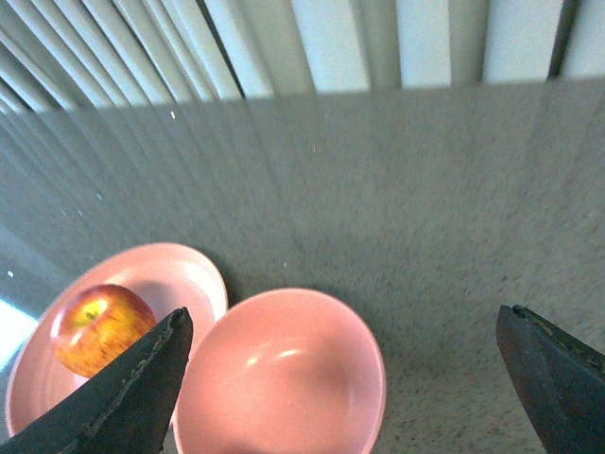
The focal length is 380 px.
Prompt: Is the gripper currently to the right of the apple at <99, 326>, so that it must move left?
Response: Yes

Prompt: How far would my fingertips travel in a straight line to get to the bowl at <280, 378>?
Response: I estimate 212 mm.

Prompt: Depth reading at the apple at <99, 326>?
Response: That's 299 mm.

